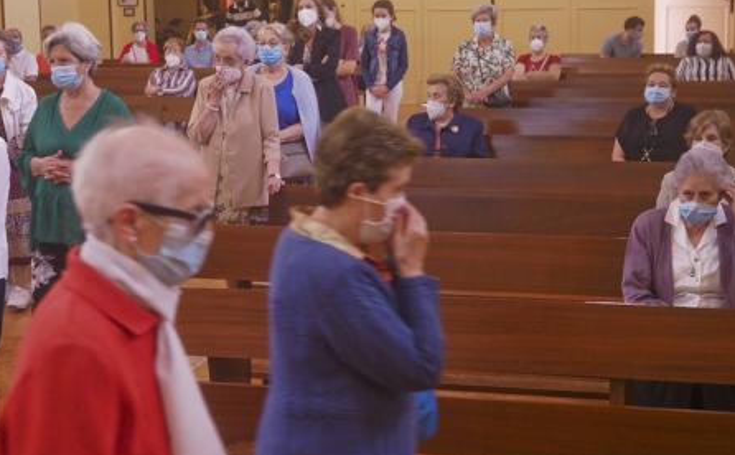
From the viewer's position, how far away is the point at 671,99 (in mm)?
7044

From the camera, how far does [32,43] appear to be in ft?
57.4

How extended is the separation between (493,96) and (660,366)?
22.2 feet

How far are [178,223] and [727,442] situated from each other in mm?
2465

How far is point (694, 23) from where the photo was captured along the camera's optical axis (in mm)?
15454

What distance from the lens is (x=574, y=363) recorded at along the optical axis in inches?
163

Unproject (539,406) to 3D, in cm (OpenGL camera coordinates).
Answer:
(51, -53, -414)

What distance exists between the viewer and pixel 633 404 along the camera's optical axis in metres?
4.62

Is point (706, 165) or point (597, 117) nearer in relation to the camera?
point (706, 165)

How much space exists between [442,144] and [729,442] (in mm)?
3631

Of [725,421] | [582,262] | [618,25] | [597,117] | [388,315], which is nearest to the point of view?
[388,315]

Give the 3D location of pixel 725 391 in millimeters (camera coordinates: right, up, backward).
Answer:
(1136, -520, -4469)

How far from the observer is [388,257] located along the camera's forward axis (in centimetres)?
268

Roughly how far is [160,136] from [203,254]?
0.18m

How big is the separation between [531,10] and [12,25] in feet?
21.1

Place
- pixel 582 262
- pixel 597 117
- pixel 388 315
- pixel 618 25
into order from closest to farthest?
1. pixel 388 315
2. pixel 582 262
3. pixel 597 117
4. pixel 618 25

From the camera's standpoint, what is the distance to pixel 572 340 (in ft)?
13.6

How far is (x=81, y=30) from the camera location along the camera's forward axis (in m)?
5.15

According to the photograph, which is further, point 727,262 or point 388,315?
point 727,262

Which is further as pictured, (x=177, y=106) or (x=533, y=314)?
(x=177, y=106)

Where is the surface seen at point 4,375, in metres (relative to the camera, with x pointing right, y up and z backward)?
(-1.64, -0.67, -6.29)

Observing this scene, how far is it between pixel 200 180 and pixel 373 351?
2.03 ft

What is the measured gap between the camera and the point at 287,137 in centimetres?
690
